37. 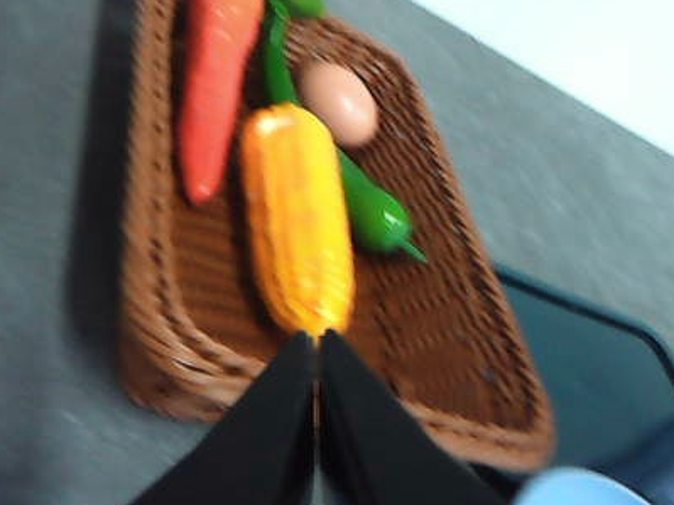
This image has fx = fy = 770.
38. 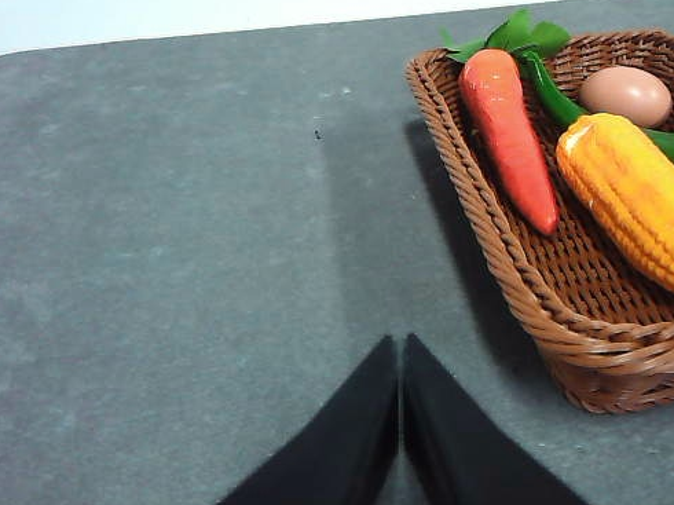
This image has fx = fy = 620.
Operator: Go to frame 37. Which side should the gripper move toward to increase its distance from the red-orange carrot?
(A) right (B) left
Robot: A
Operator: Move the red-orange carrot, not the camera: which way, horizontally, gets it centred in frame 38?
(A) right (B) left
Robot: B
